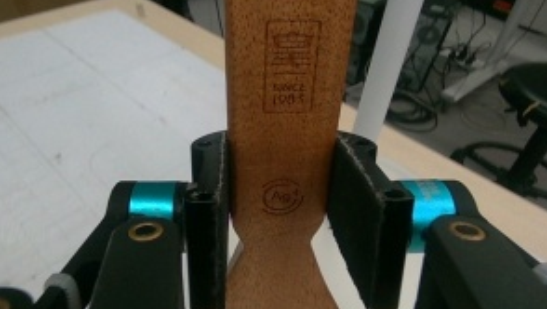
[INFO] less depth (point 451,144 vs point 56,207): point 56,207
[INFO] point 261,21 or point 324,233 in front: point 261,21
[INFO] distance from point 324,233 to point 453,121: 1485 millimetres
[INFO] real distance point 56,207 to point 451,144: 1469 millimetres
